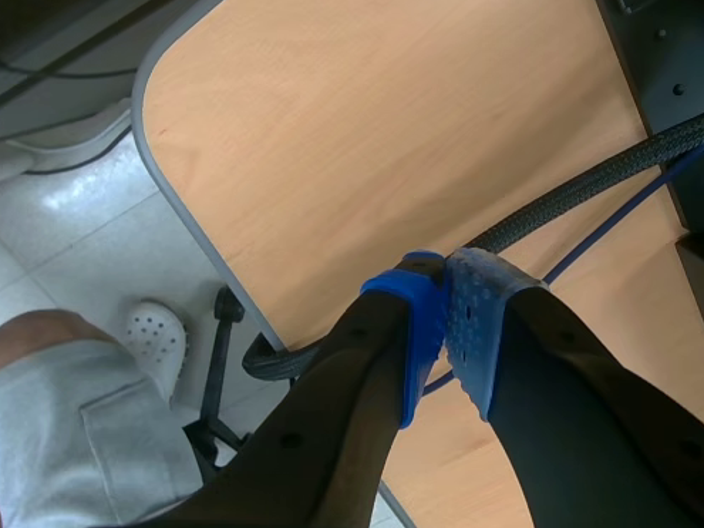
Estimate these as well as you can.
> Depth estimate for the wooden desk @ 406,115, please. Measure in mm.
290
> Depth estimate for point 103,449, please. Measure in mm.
633
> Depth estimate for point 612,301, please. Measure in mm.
323
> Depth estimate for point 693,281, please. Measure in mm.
308
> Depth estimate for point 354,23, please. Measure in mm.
276
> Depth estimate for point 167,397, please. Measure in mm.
1110
